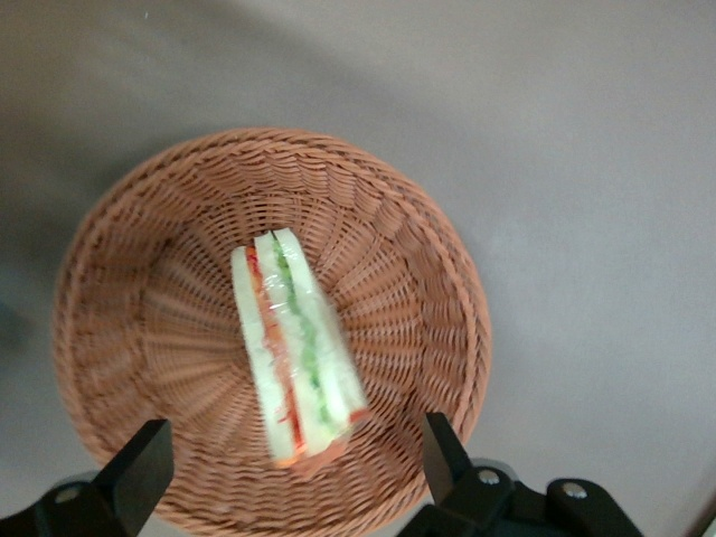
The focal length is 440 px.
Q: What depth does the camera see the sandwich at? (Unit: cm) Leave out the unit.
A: 24.2
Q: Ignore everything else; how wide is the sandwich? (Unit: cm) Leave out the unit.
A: 5.7
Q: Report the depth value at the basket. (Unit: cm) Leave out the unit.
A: 28.3
